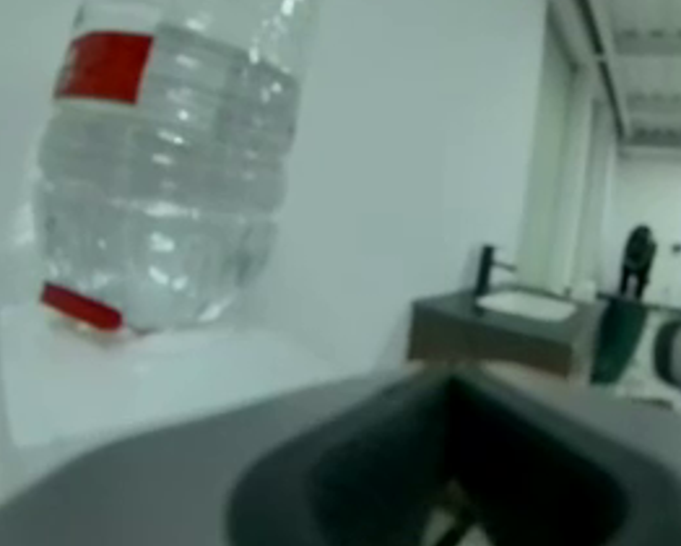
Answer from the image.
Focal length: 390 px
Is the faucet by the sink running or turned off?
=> The faucet looks turned off, with no water visibly running.
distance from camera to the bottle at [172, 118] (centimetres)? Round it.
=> Around 31 centimetres.
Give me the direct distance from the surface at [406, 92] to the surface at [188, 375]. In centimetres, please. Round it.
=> 88 centimetres
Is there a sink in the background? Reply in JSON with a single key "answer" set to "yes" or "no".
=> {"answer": "yes"}
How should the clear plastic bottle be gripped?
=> Gently but firmly, without crushing its sides.
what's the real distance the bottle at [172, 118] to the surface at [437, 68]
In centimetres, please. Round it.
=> About 96 centimetres.
